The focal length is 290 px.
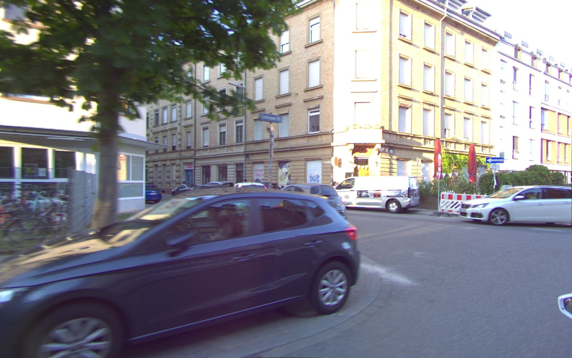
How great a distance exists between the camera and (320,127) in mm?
22457

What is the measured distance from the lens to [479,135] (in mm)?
28390

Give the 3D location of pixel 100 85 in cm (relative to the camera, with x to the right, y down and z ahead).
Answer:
(-267, -131, 417)

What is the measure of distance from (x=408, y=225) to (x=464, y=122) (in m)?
22.2

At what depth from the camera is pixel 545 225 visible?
10333mm

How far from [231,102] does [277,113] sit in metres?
4.00

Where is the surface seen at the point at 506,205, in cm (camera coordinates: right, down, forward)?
(800, 87, 1076)

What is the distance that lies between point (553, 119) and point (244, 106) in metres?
47.2

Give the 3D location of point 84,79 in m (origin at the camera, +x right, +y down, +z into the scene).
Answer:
(-2.59, -1.24, 3.73)

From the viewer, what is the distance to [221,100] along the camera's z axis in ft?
16.1

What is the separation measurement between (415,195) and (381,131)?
7035 millimetres

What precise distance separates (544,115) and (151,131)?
49567 millimetres

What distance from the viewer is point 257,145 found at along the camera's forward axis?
26.8 meters

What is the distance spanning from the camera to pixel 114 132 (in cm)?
436

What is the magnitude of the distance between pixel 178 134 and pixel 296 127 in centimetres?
1765

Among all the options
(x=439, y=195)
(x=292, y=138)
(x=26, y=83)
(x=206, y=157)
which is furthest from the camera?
(x=206, y=157)

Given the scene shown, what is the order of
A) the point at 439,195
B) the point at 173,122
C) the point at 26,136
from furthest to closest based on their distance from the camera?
the point at 173,122, the point at 439,195, the point at 26,136

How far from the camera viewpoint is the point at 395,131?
2188 cm

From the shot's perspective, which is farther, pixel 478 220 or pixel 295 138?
pixel 295 138

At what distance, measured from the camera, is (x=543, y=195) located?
35.6 feet

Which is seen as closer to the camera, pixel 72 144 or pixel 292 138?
pixel 72 144

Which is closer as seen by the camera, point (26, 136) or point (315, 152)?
point (26, 136)

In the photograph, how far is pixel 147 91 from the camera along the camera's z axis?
436 cm
